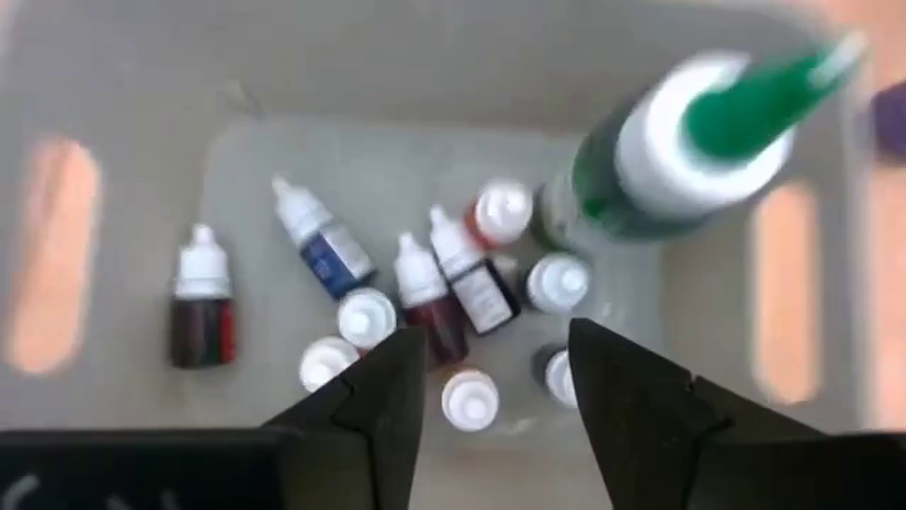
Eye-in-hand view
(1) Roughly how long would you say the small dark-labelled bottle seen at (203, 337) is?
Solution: 5 cm.
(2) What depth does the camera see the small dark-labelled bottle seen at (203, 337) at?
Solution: 15 cm.
